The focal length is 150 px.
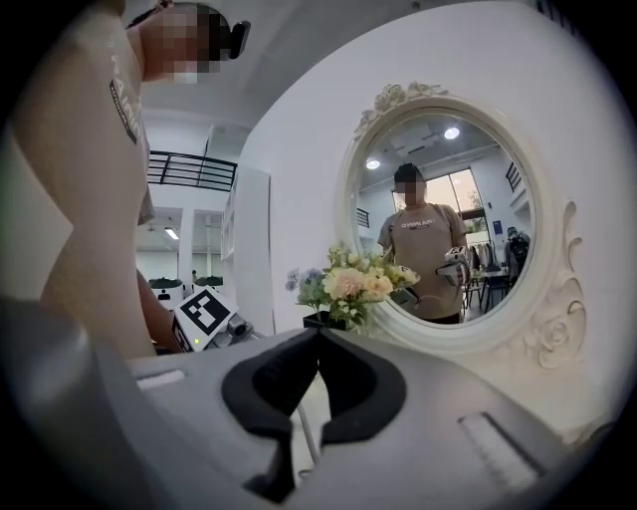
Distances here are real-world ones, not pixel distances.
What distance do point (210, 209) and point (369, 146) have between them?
324.8 cm

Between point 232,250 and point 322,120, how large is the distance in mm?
1017

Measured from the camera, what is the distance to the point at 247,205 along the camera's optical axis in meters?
1.02

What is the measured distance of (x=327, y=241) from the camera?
556mm

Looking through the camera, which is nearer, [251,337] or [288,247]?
[251,337]

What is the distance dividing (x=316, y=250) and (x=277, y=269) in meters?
0.46

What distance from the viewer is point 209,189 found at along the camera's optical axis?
259.2 centimetres

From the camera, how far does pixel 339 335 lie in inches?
3.82

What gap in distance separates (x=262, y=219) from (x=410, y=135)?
3.401ft

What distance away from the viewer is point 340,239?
17.87 inches

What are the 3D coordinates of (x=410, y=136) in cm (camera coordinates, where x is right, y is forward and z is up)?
(26.8, 33.6, 34.0)

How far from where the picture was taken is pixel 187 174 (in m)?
2.37

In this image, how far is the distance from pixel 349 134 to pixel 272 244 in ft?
2.72

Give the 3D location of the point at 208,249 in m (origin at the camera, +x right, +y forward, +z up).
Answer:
(-2.862, 3.368, 0.081)

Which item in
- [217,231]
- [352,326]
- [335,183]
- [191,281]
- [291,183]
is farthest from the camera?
[217,231]

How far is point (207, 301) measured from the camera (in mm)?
178

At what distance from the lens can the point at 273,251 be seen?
103.8cm

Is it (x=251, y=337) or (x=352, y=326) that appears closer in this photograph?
(x=251, y=337)

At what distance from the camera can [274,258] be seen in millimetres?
1018

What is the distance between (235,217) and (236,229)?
0.286ft

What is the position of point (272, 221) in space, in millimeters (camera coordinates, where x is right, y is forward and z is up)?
(-346, 1062, 228)

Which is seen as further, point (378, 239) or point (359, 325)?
point (378, 239)

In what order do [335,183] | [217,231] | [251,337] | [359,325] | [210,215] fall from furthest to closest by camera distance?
1. [217,231]
2. [210,215]
3. [335,183]
4. [359,325]
5. [251,337]
